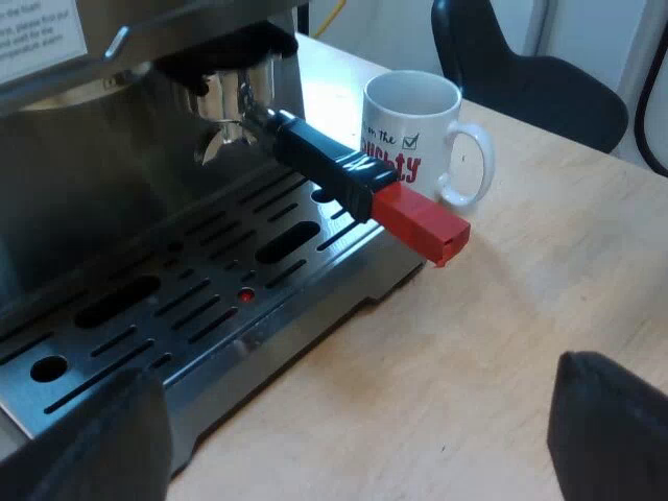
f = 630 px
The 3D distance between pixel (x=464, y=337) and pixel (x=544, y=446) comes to 9.3 cm.
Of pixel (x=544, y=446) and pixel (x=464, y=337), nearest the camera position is pixel (x=544, y=446).
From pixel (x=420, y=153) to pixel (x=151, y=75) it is 22.4 cm.
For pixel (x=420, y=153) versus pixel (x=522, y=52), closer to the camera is pixel (x=420, y=153).
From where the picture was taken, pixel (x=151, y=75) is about 37.9 cm away.
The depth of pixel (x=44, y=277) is 38.6 cm.
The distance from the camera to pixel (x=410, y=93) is 55.7 cm.
